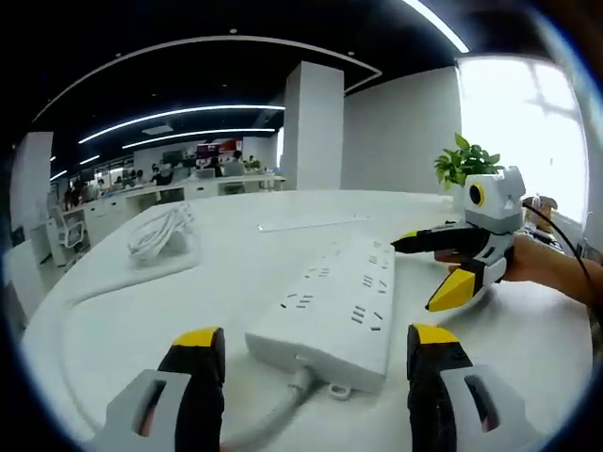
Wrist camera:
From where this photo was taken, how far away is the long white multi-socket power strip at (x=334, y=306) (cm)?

13.4 centimetres

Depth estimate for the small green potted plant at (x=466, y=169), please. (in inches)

24.8 inches

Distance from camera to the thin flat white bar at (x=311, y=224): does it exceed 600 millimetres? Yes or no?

No

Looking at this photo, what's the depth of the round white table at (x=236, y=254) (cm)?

26.8 centimetres

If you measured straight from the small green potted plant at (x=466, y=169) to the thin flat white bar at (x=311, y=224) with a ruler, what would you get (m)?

0.752 metres

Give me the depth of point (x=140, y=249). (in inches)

7.8 inches

